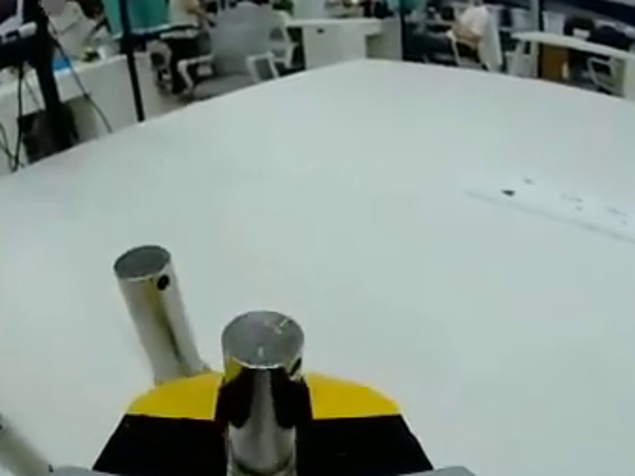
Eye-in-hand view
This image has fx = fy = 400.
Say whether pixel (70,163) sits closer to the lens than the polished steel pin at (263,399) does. No.
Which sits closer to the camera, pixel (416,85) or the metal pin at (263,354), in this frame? The metal pin at (263,354).
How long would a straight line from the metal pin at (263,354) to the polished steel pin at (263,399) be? 1.4 centimetres.
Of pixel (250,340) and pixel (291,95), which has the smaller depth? Pixel (250,340).
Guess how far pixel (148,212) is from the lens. 28.2 centimetres.
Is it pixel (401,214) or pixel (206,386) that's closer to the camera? Pixel (206,386).
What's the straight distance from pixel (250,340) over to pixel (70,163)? 40.9 centimetres.
